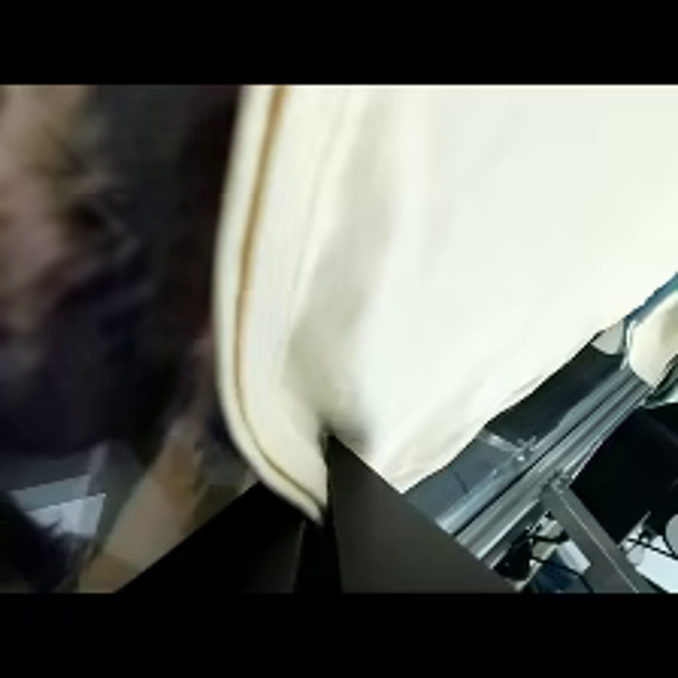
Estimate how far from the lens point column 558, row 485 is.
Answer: approximately 578mm
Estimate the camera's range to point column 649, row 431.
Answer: approximately 697mm
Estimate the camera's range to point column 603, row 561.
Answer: approximately 551mm
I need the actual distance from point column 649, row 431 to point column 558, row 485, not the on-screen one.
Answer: approximately 177mm
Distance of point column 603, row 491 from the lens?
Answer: approximately 701mm
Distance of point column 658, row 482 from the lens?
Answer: approximately 678mm
